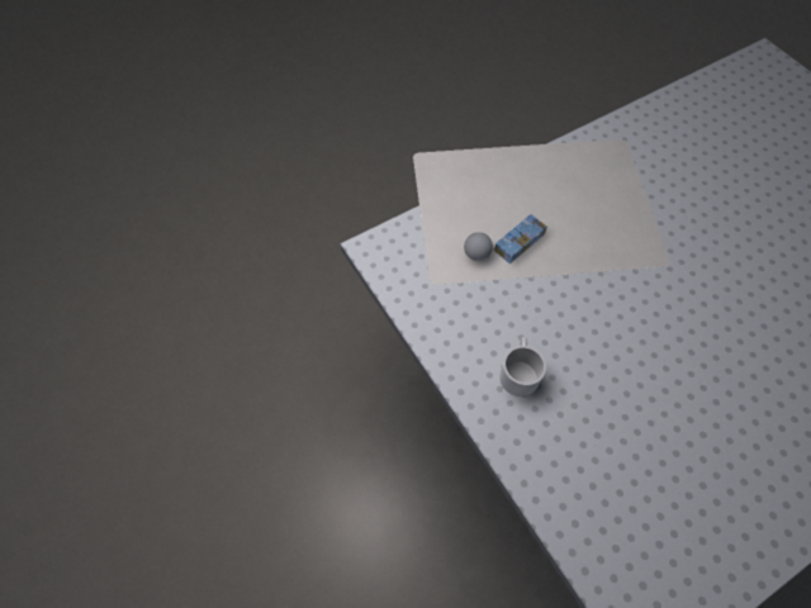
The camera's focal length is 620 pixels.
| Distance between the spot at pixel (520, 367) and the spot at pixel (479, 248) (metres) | 0.242 meters |
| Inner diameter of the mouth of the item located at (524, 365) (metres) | 0.066 meters |
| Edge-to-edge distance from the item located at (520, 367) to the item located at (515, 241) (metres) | 0.180 meters |
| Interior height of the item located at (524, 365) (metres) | 0.056 meters |
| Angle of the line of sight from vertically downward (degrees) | 29 deg |
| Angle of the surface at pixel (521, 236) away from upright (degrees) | 89 deg |
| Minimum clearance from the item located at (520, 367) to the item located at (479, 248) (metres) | 0.186 meters |
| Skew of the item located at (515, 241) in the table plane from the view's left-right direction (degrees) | 43 deg |
